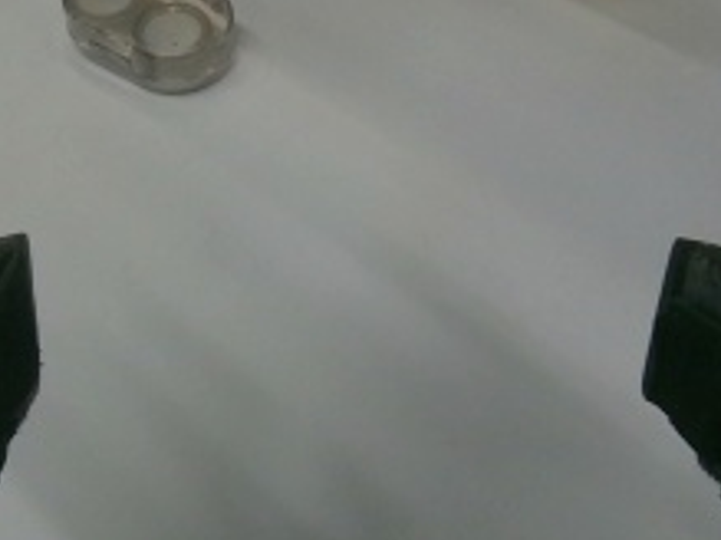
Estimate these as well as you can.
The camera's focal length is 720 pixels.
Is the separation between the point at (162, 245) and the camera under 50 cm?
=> Yep.
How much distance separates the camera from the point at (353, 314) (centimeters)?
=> Looks like 20.3 cm.
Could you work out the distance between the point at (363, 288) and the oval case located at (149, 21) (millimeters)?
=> It comes to 116 mm.
